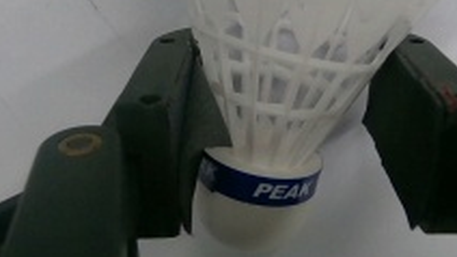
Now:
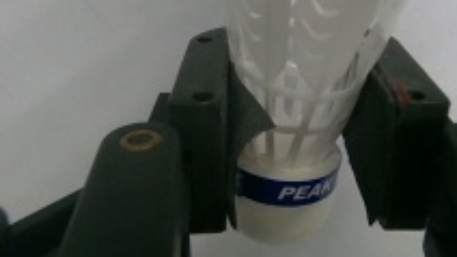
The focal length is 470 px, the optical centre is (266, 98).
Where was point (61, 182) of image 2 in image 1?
hidden
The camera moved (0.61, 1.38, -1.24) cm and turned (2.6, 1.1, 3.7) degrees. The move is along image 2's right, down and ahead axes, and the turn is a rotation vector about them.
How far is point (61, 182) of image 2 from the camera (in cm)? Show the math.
Same point in image 1: hidden, so can't triangulate
Estimated depth ≈ 12.1 cm
